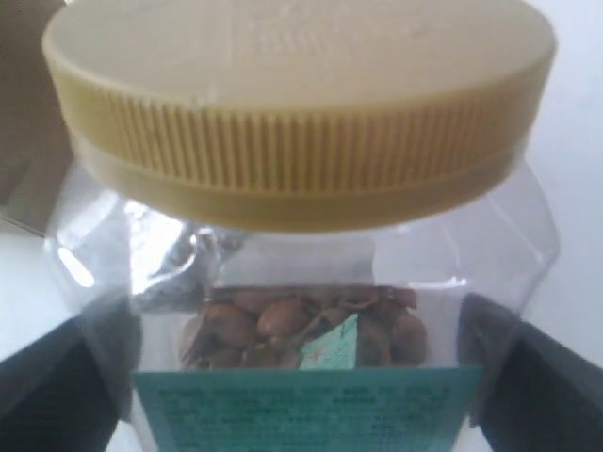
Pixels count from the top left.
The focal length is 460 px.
<question>Let me know the depth of the spot at pixel (37, 286). In cm, please. Roughly is fine.</question>
<answer>Approximately 34 centimeters.</answer>
<question>Camera distance of the spot at pixel (584, 210), in cm? Roughly is fine.</question>
<answer>Approximately 34 centimeters.</answer>
<question>Depth order question: does the spot at pixel (571, 27) come after the spot at pixel (542, 294) going away from the camera? Yes or no?</question>
<answer>Yes.</answer>
<question>Tell me if the spot at pixel (37, 300) is nearer to the camera than 50 centimeters. Yes or no?</question>
<answer>Yes.</answer>
<question>The spot at pixel (37, 296) — depth, in cm? Roughly is fine.</question>
<answer>Approximately 34 centimeters.</answer>
<question>I'd like the distance from the camera to the spot at pixel (583, 241). In cm, please. Roughly is fine.</question>
<answer>Approximately 33 centimeters.</answer>
